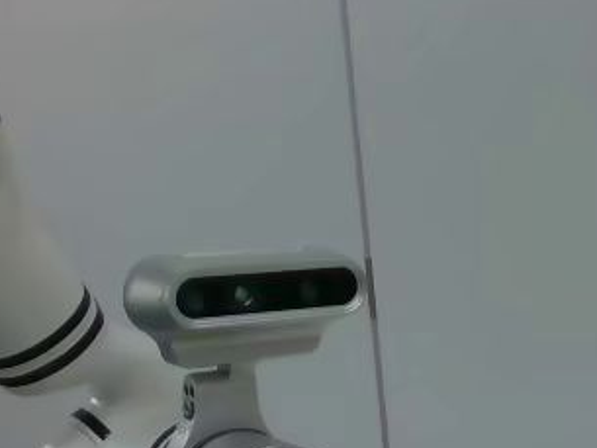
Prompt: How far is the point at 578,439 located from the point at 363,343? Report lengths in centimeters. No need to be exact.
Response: 18

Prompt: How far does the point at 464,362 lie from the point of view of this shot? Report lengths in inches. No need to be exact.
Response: 34

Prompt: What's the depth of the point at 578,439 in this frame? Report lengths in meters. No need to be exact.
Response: 0.87

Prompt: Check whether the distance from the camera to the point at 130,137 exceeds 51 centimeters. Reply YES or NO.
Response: YES

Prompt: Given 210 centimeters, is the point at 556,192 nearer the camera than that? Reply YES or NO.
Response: YES

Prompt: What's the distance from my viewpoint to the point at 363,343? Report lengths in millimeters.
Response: 853

